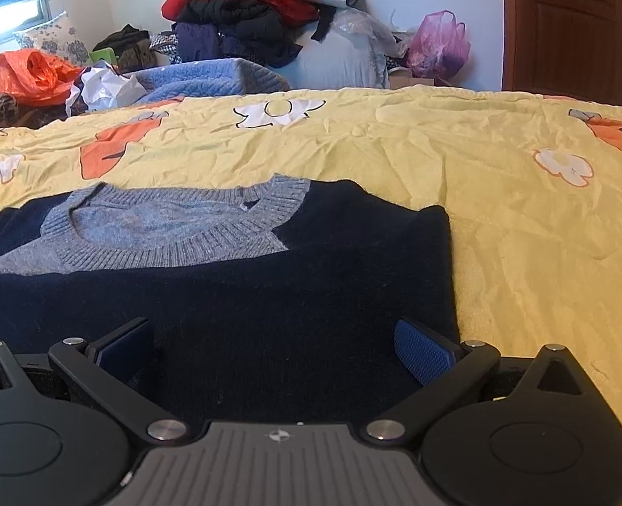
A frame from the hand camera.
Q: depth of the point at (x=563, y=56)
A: 1467 millimetres
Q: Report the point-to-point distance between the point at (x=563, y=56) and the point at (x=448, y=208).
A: 2078 millimetres
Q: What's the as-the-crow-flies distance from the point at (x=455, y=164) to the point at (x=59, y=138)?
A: 533 millimetres
